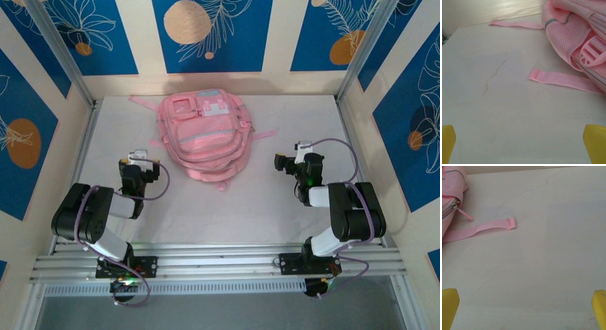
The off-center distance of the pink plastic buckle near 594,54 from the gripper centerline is 89 millimetres to the right.
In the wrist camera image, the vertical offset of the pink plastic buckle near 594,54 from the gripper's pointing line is 33 millimetres up.
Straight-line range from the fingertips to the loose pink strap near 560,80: 136 millimetres.
